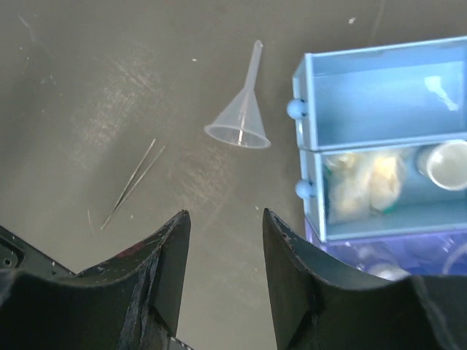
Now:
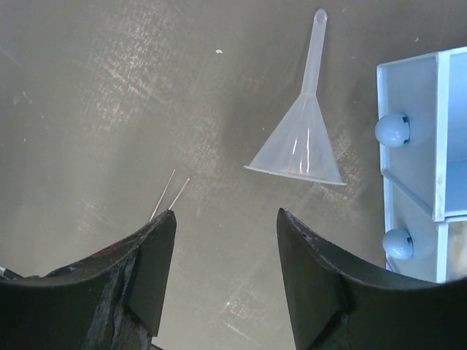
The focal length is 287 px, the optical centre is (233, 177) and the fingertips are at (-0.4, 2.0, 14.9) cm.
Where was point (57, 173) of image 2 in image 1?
[63, 138]
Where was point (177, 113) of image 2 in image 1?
[162, 98]
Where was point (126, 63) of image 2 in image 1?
[131, 62]
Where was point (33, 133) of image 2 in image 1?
[51, 106]
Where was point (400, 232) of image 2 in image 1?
[306, 180]
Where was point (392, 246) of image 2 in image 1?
[301, 188]
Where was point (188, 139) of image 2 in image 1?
[167, 118]
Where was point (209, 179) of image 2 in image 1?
[180, 149]
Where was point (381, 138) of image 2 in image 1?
[290, 114]
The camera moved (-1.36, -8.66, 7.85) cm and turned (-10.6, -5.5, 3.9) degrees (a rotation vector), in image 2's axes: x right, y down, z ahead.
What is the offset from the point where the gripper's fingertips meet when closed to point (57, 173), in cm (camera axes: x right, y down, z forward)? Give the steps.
In image 1: (63, 138)
Lens distortion: small
Without the rotation = (63, 138) rotated by (10.6, 5.5, -3.9) degrees = (89, 96)
Parallax in y = 96 − 173 = -77 px
Pixels from centre = 96 − 177 = -81 px
Depth = (focal length × move down − pixels from centre × move ahead) ÷ parallax = (287 × (-8.66) − (-81) × 7.85) ÷ (-77) = (-2485.42 − (-635.85)) ÷ (-77) = -1849.57 ÷ (-77) = 24.0 cm
Right of the camera ≈ -14.9 cm
Down from the camera ≈ -0.3 cm
From the fingertips = (right, down, depth) − fingertips = (-14.9, -0.3, 24.0) − (-0.4, 2.0, 14.9) = (-14.5, -2.3, 9.1) cm
Between the fingers? no
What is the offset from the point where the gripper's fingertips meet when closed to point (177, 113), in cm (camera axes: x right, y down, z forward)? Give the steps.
In image 1: (162, 98)
Lens distortion: small
Without the rotation = (162, 98) rotated by (10.6, 5.5, -3.9) degrees = (180, 44)
Parallax in y = 44 − 113 = -69 px
Pixels from centre = 44 − 177 = -133 px
Depth = (focal length × move down − pixels from centre × move ahead) ÷ parallax = (287 × (-8.66) − (-133) × 7.85) ÷ (-69) = (-2485.42 − (-1044.05)) ÷ (-69) = -1441.37 ÷ (-69) = 20.9 cm
Right of the camera = (x − centre x) × depth ÷ focal length = (177 − 233) × 20.9 ÷ 287 = -4.1 cm
Down from the camera = (y − centre y) × depth ÷ focal length = (113 − 177) × 20.9 ÷ 287 = -4.7 cm
From the fingertips = (right, down, depth) − fingertips = (-4.1, -4.7, 20.9) − (-0.4, 2.0, 14.9) = (-3.7, -6.7, 6.0) cm
Between the fingers? no
